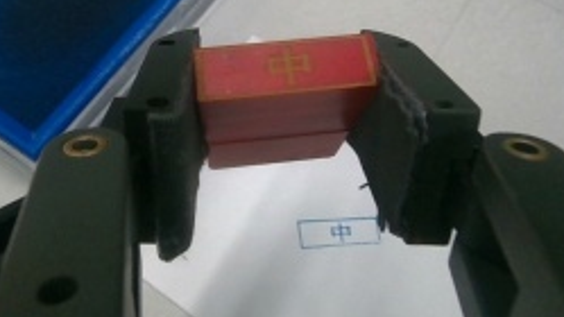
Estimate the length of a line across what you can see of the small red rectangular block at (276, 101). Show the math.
Physical size ≈ 3.0 cm
Opposite edges: (199, 108), (377, 92)
Size in pixels = √((377 − 199)² + (108 − 92)²) = 179 px
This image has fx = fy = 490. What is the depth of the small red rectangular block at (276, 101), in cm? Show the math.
Depth = focal length × physical size ÷ size in pixels = 490 × 3.0 ÷ 179 = 8.2 cm
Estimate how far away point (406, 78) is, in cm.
7.7
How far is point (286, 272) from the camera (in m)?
0.17
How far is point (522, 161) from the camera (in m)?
0.07
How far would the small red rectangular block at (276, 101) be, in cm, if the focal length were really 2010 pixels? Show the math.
Depth = focal length × physical size ÷ size in pixels = 2010 × 3.0 ÷ 179 = 33.7 cm
